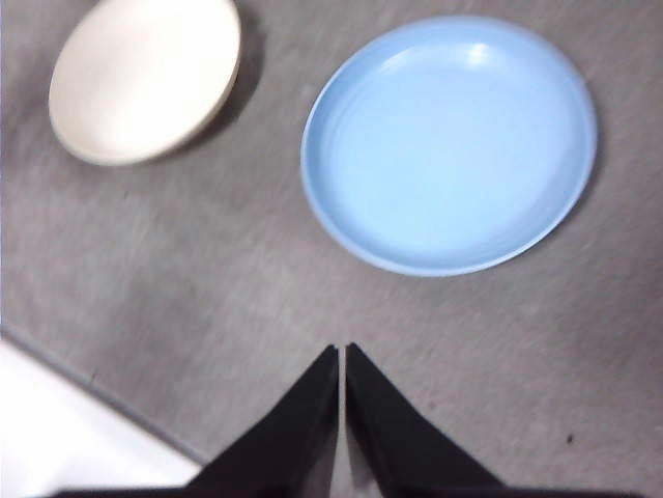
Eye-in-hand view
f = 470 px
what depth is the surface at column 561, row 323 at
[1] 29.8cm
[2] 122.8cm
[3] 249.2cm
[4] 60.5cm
[1] 29.8cm
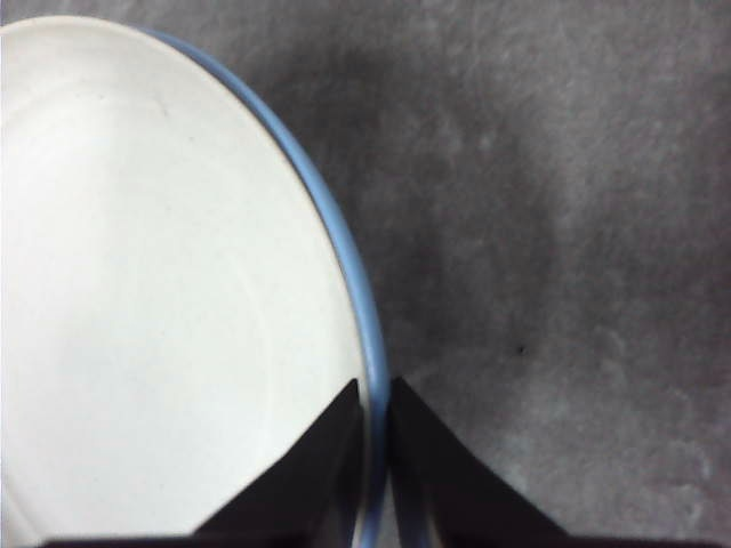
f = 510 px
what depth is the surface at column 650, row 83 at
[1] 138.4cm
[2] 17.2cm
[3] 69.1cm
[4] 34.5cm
[2] 17.2cm
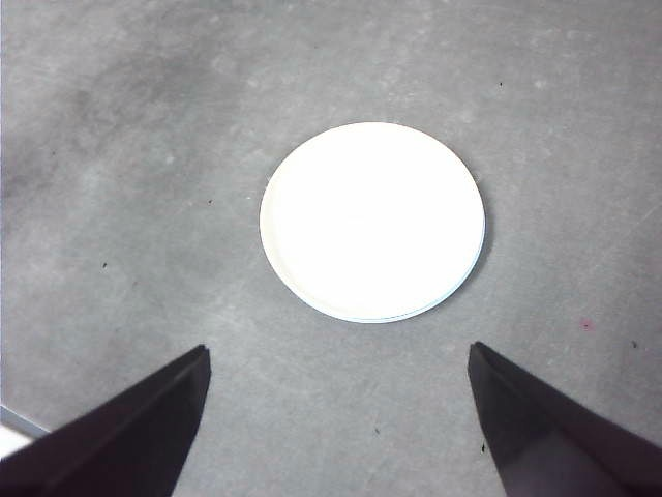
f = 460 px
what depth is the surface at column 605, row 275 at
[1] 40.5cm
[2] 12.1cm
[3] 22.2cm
[1] 40.5cm
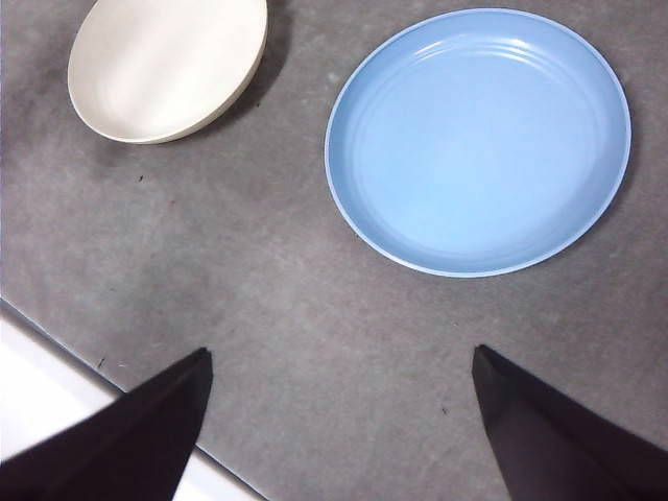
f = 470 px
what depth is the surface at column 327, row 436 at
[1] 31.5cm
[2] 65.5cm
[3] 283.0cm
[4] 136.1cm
[1] 31.5cm
